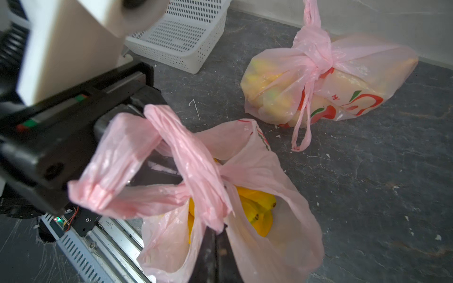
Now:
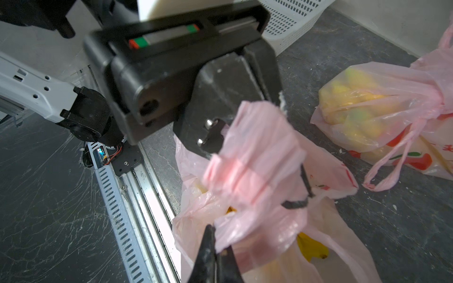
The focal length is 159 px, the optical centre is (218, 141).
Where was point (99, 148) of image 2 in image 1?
[56, 216]
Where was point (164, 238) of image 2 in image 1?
[148, 275]
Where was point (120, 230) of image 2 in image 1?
out of view
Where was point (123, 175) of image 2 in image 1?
[89, 233]
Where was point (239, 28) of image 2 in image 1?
moved
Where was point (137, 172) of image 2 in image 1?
[103, 223]
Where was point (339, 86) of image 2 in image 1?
[251, 76]
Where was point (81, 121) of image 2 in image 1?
[19, 202]
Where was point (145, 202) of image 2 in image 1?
[119, 249]
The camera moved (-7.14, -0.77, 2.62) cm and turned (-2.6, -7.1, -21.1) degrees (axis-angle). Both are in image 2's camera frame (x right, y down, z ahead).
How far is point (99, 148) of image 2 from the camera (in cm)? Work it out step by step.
Same point in image 1: (56, 216)
Lens distortion: small, but non-square pixels can throw off triangulation
Depth by eye ≈ 41.7 cm
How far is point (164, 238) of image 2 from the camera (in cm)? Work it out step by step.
Same point in image 1: (148, 275)
Lens distortion: small, but non-square pixels can throw off triangulation
Depth by eye ≈ 33.1 cm
